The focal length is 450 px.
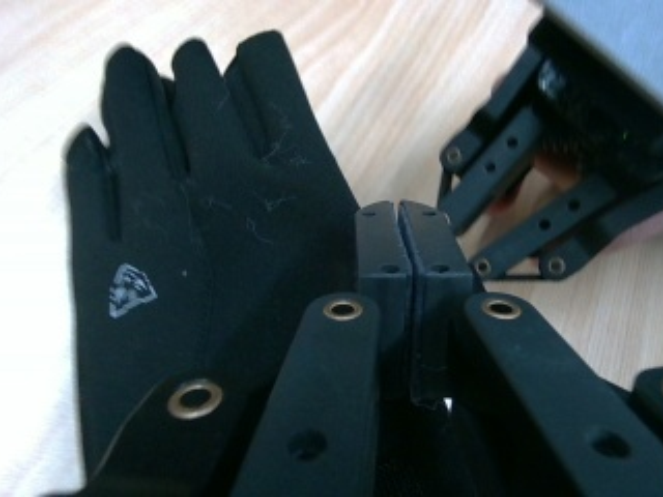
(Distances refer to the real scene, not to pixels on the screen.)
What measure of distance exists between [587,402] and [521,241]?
9.0cm

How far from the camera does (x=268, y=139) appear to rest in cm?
20.3

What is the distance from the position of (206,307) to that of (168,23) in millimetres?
155

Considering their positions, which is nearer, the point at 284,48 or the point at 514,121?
the point at 514,121

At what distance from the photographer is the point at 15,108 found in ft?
0.638

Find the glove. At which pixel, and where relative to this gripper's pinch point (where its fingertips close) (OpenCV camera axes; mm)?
(183,239), offset (-76, -6, 69)

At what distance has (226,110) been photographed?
207 mm

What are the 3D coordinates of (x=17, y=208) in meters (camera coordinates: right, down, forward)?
(-0.116, -0.015, 0.175)

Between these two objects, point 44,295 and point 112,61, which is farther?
point 112,61

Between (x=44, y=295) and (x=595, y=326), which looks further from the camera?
(x=595, y=326)

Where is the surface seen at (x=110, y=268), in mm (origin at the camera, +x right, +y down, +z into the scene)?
(-79, 7, 168)

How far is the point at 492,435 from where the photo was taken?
65 millimetres

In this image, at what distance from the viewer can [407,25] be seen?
27.2 cm

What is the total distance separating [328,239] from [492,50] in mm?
184

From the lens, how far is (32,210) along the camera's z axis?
0.175 metres

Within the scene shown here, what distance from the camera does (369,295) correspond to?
0.085 meters

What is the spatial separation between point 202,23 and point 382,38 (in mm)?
100

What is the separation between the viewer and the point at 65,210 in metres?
0.177
